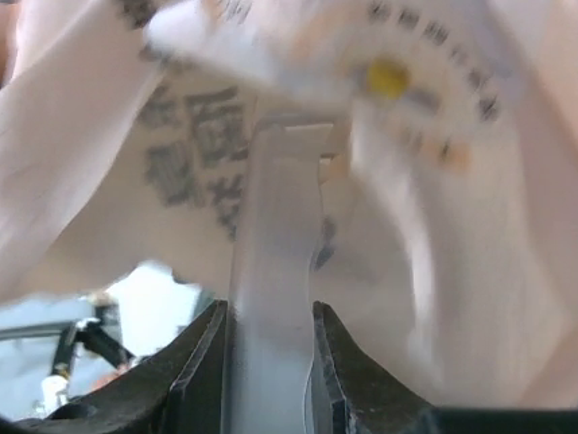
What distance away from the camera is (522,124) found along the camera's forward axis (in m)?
0.111

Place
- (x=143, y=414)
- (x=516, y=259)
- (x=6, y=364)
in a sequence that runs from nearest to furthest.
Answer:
(x=143, y=414) < (x=516, y=259) < (x=6, y=364)

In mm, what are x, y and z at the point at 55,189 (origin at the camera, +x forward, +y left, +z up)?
(116, 51, 6)

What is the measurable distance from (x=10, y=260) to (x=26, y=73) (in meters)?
0.045

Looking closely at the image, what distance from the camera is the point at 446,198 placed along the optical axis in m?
0.117

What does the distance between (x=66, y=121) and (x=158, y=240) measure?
0.040 meters

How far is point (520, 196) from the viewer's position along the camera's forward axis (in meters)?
0.110

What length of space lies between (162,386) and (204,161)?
0.260 feet

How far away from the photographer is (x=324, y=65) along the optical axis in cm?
11.8

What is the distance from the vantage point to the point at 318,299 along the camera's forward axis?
0.484ft

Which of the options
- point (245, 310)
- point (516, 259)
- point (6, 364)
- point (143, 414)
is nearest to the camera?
point (143, 414)

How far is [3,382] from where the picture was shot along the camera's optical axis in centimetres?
259.3

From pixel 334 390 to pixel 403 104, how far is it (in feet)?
0.216

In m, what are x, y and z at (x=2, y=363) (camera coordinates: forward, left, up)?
(2.623, 1.452, -0.739)

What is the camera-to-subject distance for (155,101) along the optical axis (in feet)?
0.468

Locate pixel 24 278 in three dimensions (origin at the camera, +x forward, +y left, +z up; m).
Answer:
(0.118, 0.059, -0.014)

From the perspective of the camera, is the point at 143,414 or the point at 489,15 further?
the point at 489,15

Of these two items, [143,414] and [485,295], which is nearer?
[143,414]

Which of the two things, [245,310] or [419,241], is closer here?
[419,241]

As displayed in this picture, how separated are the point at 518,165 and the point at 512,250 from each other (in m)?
0.018

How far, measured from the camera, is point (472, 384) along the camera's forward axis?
11.1 centimetres

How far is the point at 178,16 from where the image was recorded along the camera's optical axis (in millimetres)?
121
